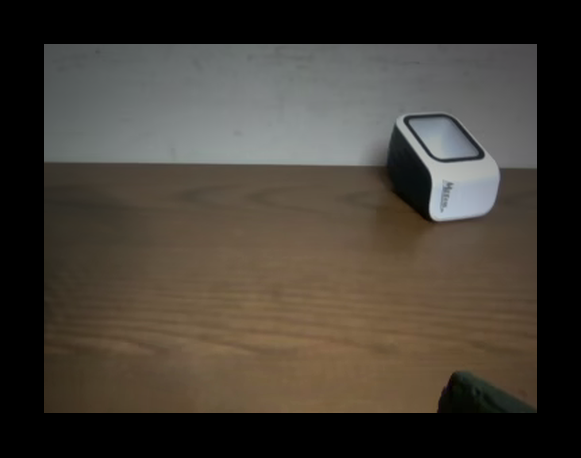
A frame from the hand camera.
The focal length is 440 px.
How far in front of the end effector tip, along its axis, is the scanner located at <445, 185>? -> It's 0.363 m.
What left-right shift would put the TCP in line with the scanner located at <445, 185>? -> Something like 0.226 m to the right.
